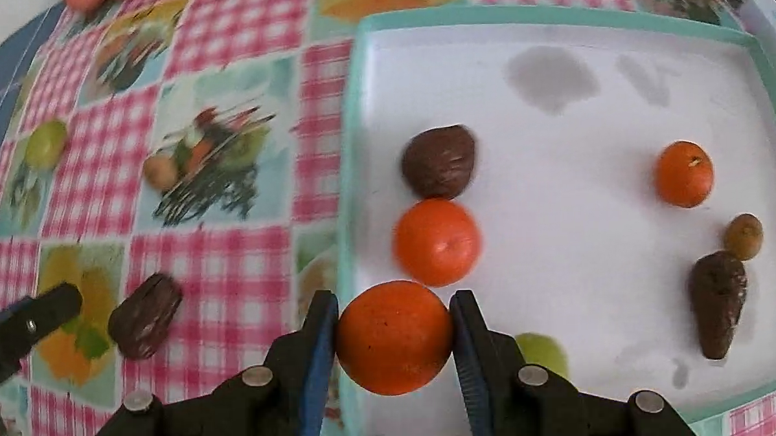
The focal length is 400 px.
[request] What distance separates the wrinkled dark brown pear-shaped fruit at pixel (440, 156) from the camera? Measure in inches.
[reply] 7.0
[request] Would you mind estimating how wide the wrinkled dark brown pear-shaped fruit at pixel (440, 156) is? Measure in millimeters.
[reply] 35
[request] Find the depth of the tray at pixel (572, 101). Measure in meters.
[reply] 0.211
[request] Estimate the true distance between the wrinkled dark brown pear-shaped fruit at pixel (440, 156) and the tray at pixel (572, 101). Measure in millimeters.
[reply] 98
